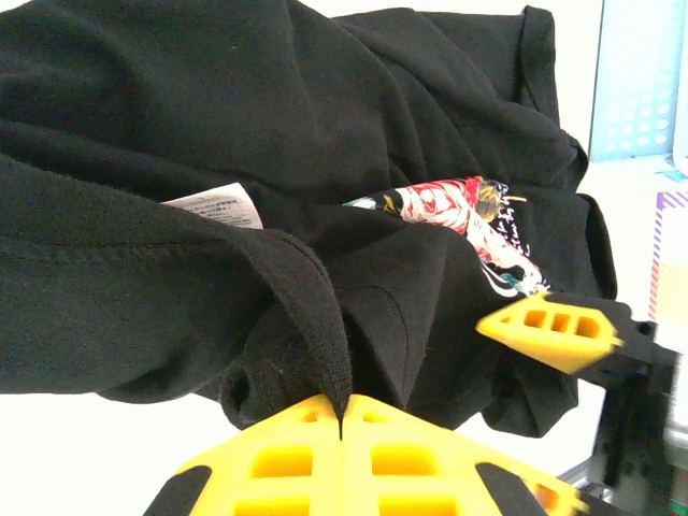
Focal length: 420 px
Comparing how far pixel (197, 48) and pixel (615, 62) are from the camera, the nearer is pixel (197, 48).
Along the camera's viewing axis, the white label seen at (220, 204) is 19 centimetres out.
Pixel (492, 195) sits 34 centimetres from the camera.
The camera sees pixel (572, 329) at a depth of 20 centimetres.
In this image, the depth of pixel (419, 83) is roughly 28 centimetres.
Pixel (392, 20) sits 27 centimetres from the camera.
